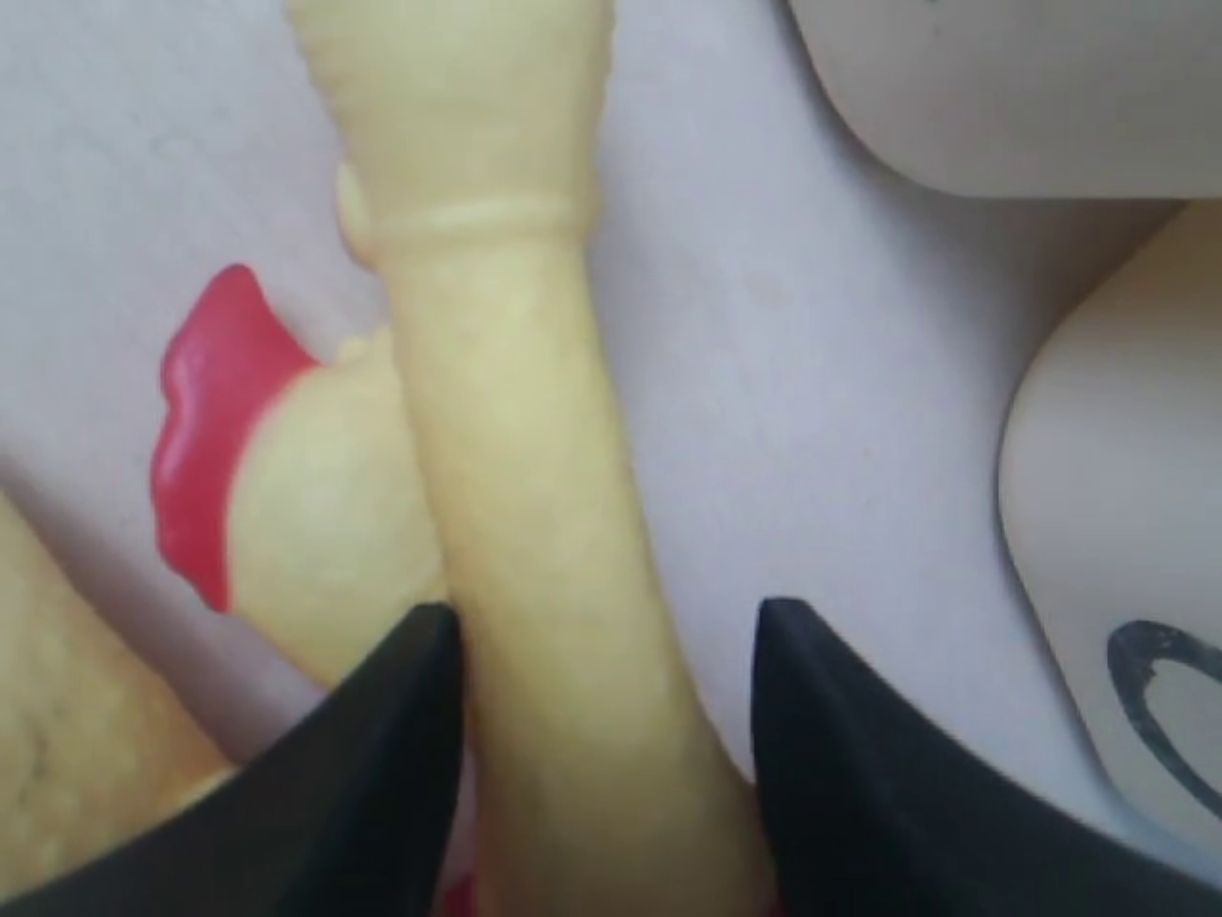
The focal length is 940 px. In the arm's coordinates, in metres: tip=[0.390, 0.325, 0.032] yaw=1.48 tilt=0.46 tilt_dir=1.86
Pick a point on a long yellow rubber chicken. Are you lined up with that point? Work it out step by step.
Long yellow rubber chicken: pixel (617, 810)
Going straight down, the gripper lands at: (603, 669)
Gap right in the picture: about -0.005 m
Gap up in the picture: about -0.009 m
Picture right, in the arm's axes = (cos(yaw), sin(yaw)) = (cos(1.48), sin(1.48)) = (0.091, 0.996)
Picture up, in the arm's axes = (-sin(yaw), cos(yaw)) = (-0.996, 0.091)
Move = gap right * picture right + gap up * picture up = -0.005 * (0.091, 0.996) + (-0.009) * (-0.996, 0.091) = (0.009, -0.006) m
New position = tip + move = (0.390, 0.325) + (0.009, -0.006) = (0.399, 0.319) m
Length of the move = sqrt(0.009^2 + (-0.006)^2) = 0.011 m
Lined up (within 0.02 m)? 0.011 < 0.02, so yes
